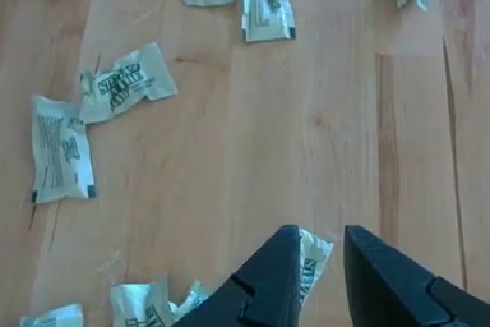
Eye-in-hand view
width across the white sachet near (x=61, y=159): 1.2 inches
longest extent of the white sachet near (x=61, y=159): 2.1 inches
